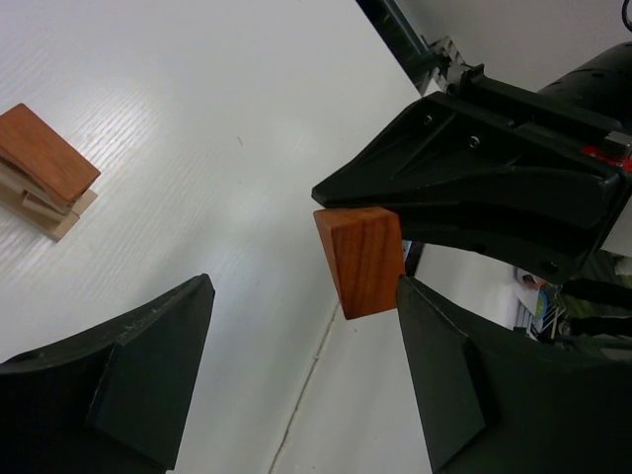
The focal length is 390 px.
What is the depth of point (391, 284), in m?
0.166
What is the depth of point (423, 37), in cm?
83.6
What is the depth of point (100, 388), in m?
0.076
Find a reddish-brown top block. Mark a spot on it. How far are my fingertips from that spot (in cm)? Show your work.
Where the fingertips would meet: pixel (302, 285), depth ≈ 14.9 cm
Reddish-brown top block: pixel (32, 145), depth ≈ 23.8 cm
Ahead = object depth − fingertip depth = 23.8 − 14.9 = 8.9 cm
Right of the fingertips ≈ -17.2 cm
Down from the fingertips ≈ -7.5 cm
Straight-line distance = √(ahead² + right² + down²) = √(8.9² + (-17.2)² + (-7.5)²) = 20.8 cm
